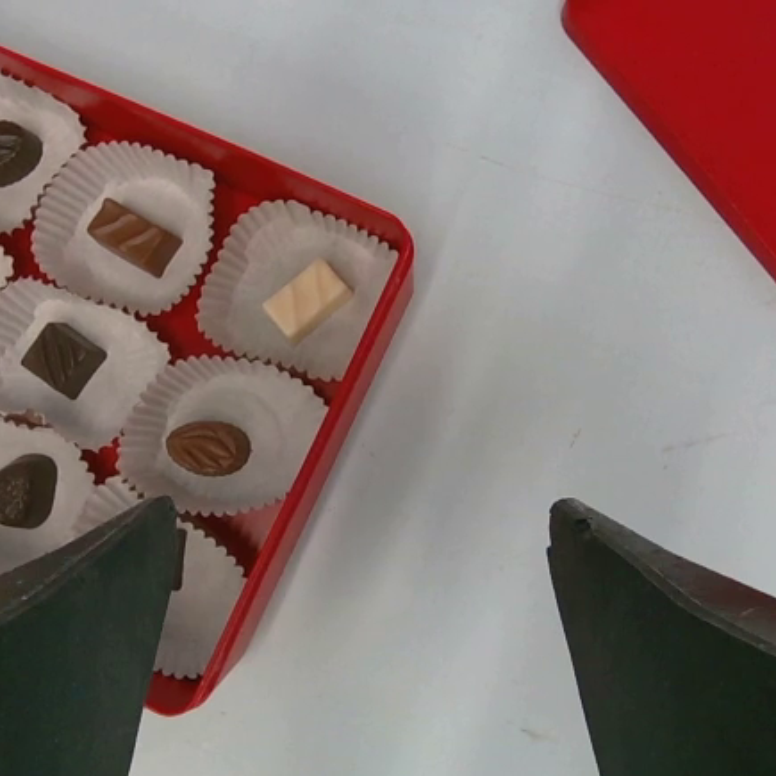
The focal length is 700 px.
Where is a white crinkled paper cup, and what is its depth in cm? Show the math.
Location: (186, 198)
Endpoints: (100, 298), (150, 147)
Apparent span = sqrt((150 - 100)**2 + (298 - 147)**2) = 159 px
True span ~ 6.8 cm
Distance from the camera = focal length * true span / apparent span = 700 * 6.8 / 159 = 29.9 cm
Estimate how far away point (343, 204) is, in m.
0.27
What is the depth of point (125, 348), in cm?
30.5
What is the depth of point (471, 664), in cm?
30.0
